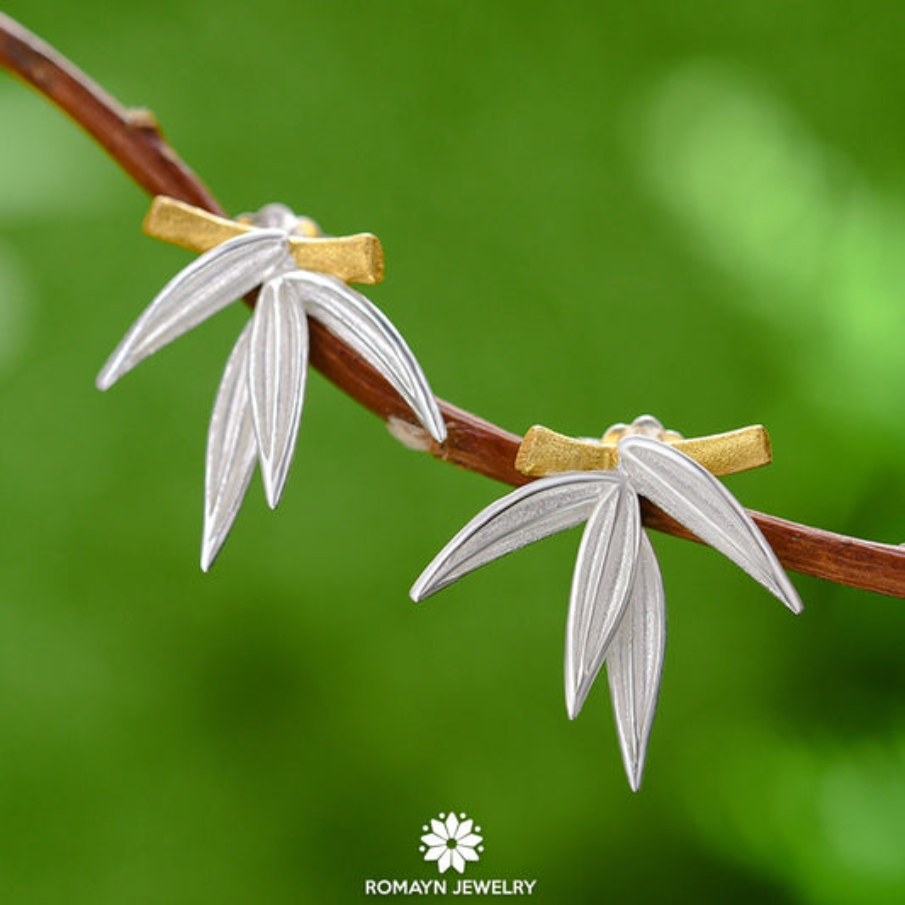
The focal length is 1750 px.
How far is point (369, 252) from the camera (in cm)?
10.6
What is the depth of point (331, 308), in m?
0.107
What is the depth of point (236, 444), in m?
0.109
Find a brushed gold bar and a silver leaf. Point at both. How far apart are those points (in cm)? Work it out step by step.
Brushed gold bar: at (605, 455), depth ~ 10.5 cm
Silver leaf: at (637, 661), depth ~ 10.6 cm
Gap in the image plane ~ 1.3 cm
Depth gap = 10.6 - 10.5 = 0.1 cm
Distance = sqrt(gap in the image plane**2 + depth gap**2) = sqrt(1.3**2 + 0.1**2) = 1.3 cm
